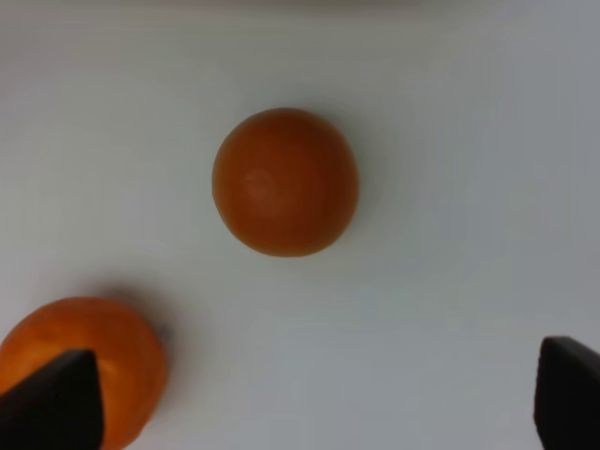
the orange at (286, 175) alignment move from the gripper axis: Left: 9mm, up: 6mm.
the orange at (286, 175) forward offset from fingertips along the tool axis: 122mm.
